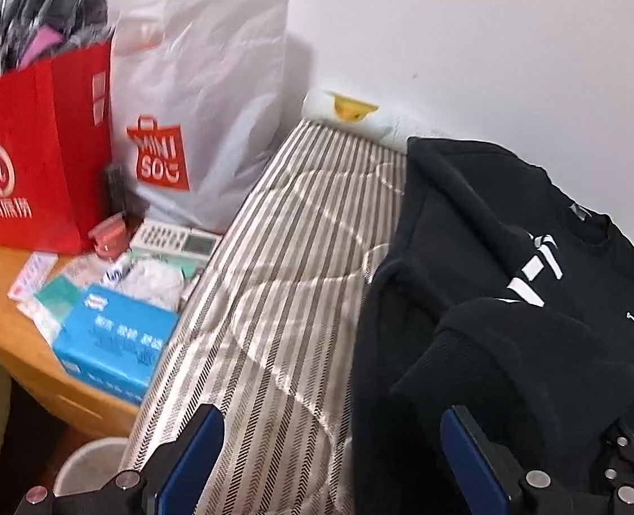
Question: Does the spot at pixel x=440, y=228 or the spot at pixel x=173, y=117 sit farther from the camera?
Answer: the spot at pixel x=173, y=117

Question: What's the depth of the spot at pixel x=217, y=316 in this frame?
Answer: approximately 19.4 cm

Question: Distance of the spot at pixel x=291, y=507 from the lens?
Answer: approximately 12.8 cm

Question: Say the depth of the spot at pixel x=121, y=295.
Answer: approximately 31.1 cm

Question: Which is nearest the camera out of the spot at pixel x=316, y=112 and the spot at pixel x=59, y=153?
Answer: the spot at pixel x=59, y=153

Question: The spot at pixel x=440, y=228 from the spot at pixel x=121, y=295, distance?
Answer: approximately 30.6 cm

Question: Tell me the distance between the spot at pixel x=59, y=153 and the spot at pixel x=291, y=507.
Answer: approximately 40.3 cm

